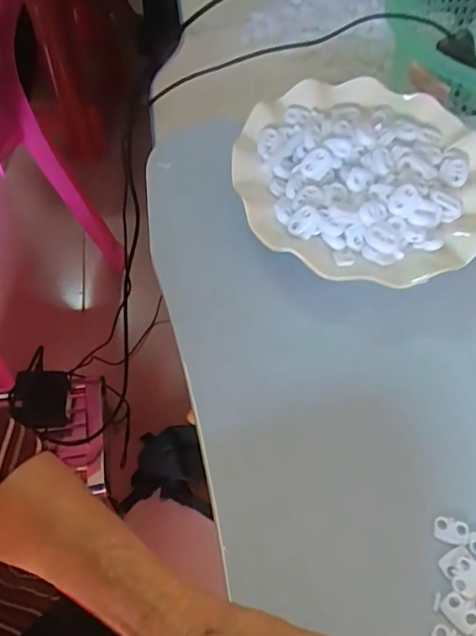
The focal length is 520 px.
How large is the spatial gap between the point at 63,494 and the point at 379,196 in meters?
0.26

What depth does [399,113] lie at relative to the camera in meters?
0.40

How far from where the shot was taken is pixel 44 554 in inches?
10.09

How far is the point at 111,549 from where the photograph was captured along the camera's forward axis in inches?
9.37

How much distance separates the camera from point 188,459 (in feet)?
3.09

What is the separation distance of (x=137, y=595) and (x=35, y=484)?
8.5 cm

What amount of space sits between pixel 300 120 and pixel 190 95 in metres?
0.18

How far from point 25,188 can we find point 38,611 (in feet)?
3.70

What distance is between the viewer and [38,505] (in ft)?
0.86

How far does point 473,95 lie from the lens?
454 mm

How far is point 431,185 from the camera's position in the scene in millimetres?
358

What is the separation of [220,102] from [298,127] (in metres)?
0.21

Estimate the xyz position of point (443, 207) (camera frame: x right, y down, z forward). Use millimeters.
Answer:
(138, -73, 355)

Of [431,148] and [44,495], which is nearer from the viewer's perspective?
[44,495]

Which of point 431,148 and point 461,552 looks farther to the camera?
point 431,148

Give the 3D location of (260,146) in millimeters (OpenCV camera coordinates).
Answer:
(16, -118, 370)

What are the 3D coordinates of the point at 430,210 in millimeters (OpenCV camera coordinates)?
(127, -71, 350)

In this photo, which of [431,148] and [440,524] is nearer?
[440,524]

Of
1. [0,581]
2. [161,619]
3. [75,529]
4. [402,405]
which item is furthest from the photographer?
[0,581]

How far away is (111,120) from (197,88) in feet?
2.54

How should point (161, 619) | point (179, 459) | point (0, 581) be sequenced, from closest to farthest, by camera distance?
point (161, 619) → point (0, 581) → point (179, 459)

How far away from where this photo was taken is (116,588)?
0.743 feet

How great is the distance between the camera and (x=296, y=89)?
39.2cm
